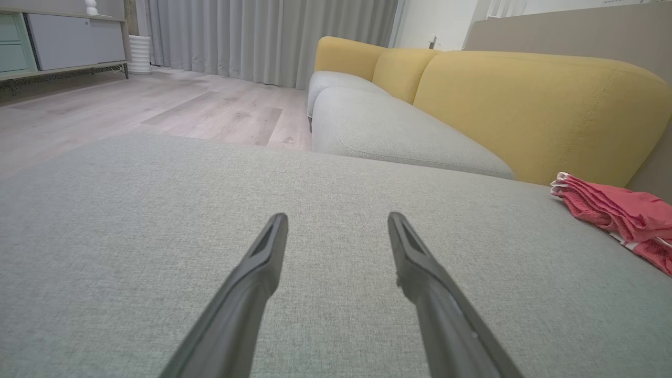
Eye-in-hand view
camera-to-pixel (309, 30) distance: 3.27 m.
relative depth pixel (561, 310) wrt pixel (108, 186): -0.05 m.
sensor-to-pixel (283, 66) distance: 3.43 m.
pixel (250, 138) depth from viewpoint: 1.53 m.
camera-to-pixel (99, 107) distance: 1.58 m.
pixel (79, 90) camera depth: 1.83 m.
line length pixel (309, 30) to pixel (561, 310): 3.85 m.
